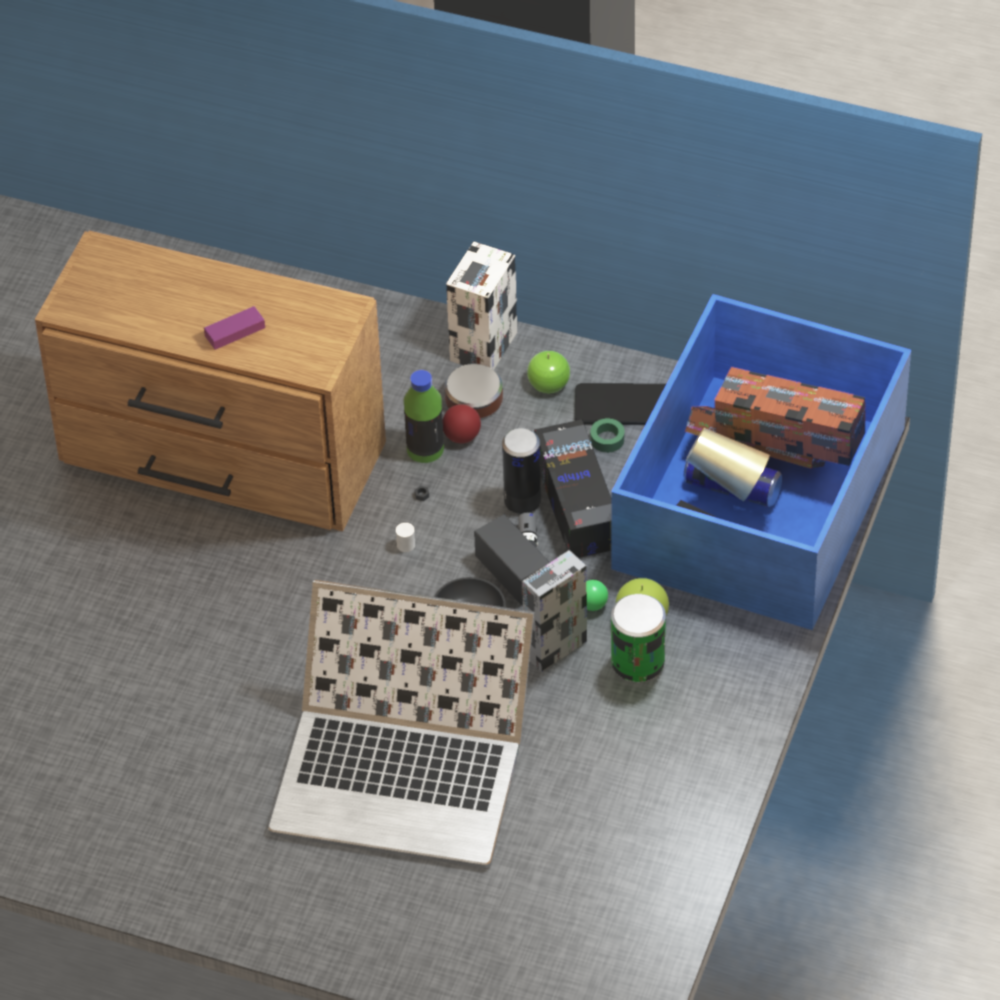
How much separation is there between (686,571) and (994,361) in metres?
1.47

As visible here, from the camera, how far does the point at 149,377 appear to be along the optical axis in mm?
5264

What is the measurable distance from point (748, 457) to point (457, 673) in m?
0.52

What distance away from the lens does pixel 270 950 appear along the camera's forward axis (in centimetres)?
494.5

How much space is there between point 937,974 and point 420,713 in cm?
108.3

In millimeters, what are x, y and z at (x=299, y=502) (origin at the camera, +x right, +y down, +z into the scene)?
(-284, 4, 5364)

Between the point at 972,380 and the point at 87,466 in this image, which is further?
the point at 972,380

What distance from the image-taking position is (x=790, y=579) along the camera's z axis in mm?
5202

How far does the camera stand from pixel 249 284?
17.407ft

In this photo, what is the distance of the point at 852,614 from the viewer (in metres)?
6.22

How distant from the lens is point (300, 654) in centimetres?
526.0

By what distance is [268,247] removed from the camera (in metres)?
6.14

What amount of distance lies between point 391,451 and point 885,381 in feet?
2.37

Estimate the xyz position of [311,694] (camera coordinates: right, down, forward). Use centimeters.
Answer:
(-25.8, 26.6, 517.2)

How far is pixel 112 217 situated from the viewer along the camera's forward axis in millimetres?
6224

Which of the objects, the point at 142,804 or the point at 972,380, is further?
the point at 972,380

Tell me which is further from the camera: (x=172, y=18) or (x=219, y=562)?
(x=172, y=18)
